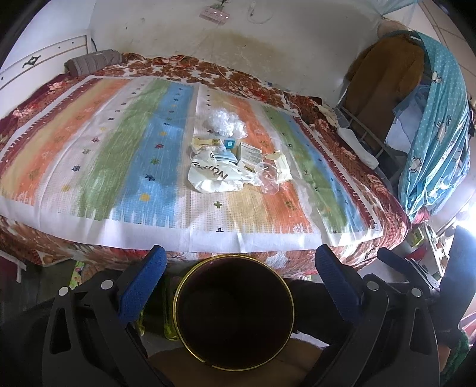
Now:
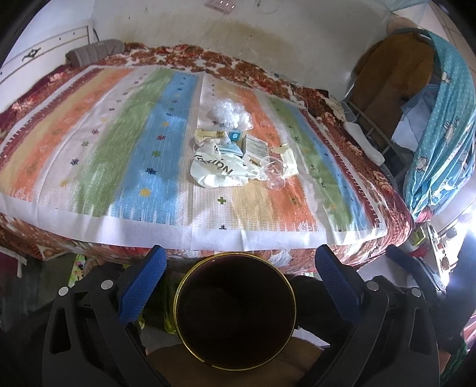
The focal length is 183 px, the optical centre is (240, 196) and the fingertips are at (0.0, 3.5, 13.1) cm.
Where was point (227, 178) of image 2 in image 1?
[222, 183]
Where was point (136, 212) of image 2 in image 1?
[136, 215]
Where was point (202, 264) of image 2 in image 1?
[200, 266]
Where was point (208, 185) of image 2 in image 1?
[204, 190]
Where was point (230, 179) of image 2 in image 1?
[226, 184]
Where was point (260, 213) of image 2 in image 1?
[255, 216]
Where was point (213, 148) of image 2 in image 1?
[209, 155]
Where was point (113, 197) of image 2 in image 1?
[115, 202]
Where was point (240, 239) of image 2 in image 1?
[237, 241]
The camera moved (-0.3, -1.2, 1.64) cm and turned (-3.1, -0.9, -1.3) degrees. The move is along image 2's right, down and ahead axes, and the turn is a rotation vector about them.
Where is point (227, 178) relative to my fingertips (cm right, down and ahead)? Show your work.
Match in image 1: (222, 183)
Lens distortion: small
With the camera's turn undone = (222, 183) rotated by (3.1, 0.9, 1.3) degrees = (225, 173)
Shift in y = 173 - 178 = -5 px, too small to triangulate
Estimated depth ≈ 35.1 cm
Right of the camera ≈ -2.6 cm
Down from the camera ≈ -3.6 cm
Offset = (right, down, depth) - fingertips = (-2.6, -3.6, 35.1) - (0.0, 3.5, 13.1) = (-2.6, -7.1, 22.0) cm
Between the fingers? no
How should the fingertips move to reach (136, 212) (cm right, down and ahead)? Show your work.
Match in image 1: (136, 215)
Lens distortion: too large to triangulate
Estimated depth ≈ 27.3 cm
Right of the camera ≈ -17.7 cm
Down from the camera ≈ 2.6 cm
Offset = (right, down, depth) - fingertips = (-17.7, 2.6, 27.3) - (0.0, 3.5, 13.1) = (-17.7, -0.9, 14.2) cm
Between the fingers? no
